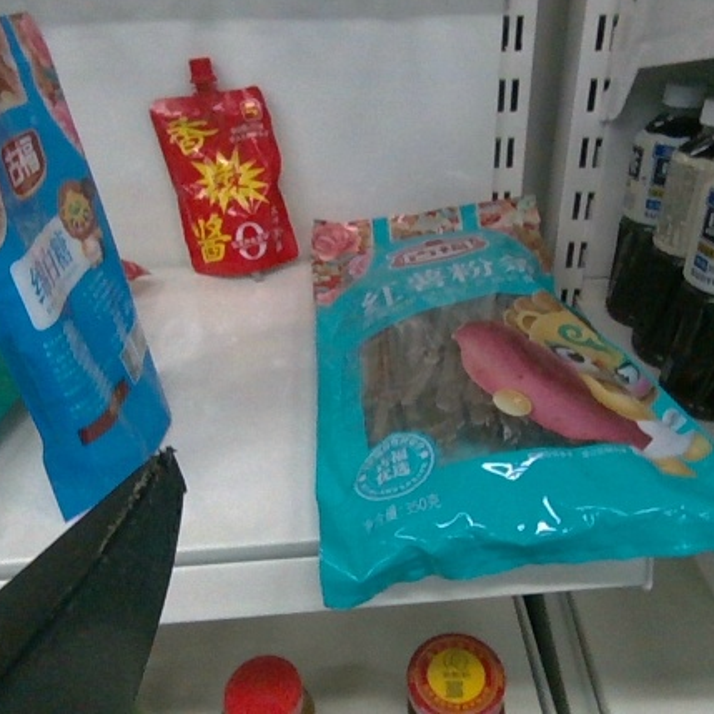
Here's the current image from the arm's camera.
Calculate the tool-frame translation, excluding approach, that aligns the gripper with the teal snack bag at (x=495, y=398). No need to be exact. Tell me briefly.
It's 5 centimetres to the right and 14 centimetres down.

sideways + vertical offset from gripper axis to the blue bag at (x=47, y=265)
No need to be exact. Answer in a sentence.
It's 16 centimetres to the left and 6 centimetres down in the gripper's frame.

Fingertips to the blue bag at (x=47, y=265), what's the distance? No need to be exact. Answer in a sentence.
The distance from the fingertips to the blue bag at (x=47, y=265) is 27 centimetres.

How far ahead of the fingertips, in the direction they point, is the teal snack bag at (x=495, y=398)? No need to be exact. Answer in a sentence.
Measured along the approach axis, the fingertips are short of the teal snack bag at (x=495, y=398) by 21 centimetres.

